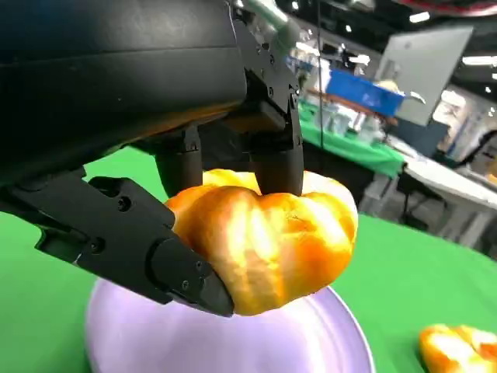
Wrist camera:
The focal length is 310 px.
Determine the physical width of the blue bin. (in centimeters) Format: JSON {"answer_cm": 7.7}
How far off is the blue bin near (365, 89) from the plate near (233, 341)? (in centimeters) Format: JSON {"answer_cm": 90.7}
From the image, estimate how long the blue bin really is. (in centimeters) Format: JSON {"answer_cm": 23.2}
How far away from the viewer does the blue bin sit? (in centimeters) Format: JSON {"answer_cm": 93.8}
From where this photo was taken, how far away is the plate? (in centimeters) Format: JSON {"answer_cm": 21.5}
